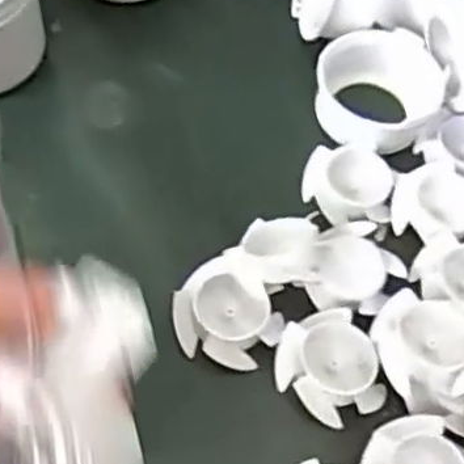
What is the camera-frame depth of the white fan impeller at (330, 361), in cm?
28.5
